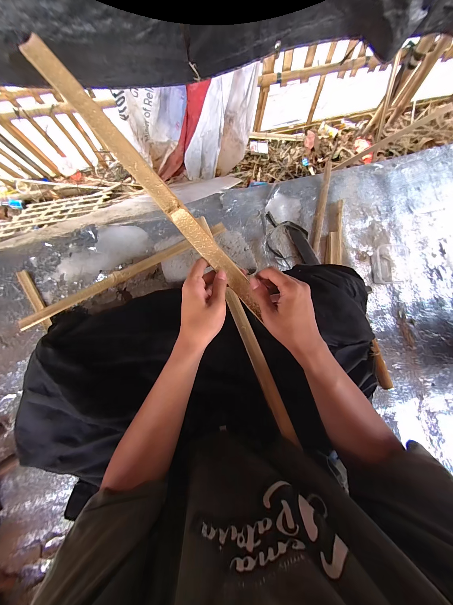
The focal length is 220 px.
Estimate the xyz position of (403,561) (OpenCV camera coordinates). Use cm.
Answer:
(14.3, 21.0, 17.6)

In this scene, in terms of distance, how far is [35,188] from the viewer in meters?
1.275

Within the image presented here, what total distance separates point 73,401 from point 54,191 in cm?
141.2

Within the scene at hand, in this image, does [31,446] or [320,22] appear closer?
[31,446]

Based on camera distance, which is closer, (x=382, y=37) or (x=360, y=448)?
(x=360, y=448)

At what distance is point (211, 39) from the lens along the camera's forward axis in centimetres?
62.9

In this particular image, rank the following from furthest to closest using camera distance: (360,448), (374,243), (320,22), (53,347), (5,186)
(5,186) > (320,22) > (374,243) > (53,347) > (360,448)

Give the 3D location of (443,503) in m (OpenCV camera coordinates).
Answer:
(0.222, 0.205, 0.221)

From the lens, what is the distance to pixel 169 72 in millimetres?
691

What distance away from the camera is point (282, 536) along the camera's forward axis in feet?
0.730

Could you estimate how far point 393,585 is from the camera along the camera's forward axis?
167 mm

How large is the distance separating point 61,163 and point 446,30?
1.715m

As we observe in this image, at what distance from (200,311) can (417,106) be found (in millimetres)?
1813

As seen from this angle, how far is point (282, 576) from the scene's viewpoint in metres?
0.184

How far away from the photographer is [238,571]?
0.202m

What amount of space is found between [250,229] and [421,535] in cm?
62.5

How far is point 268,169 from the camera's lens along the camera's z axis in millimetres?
1204

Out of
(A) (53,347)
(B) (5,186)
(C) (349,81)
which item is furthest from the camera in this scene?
(C) (349,81)

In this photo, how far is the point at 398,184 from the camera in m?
0.645

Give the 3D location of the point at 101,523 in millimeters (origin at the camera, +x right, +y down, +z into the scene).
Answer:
(-141, 250, 245)

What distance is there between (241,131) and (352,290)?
96.3 centimetres

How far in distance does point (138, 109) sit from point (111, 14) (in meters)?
0.328

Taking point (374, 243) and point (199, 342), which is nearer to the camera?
point (199, 342)
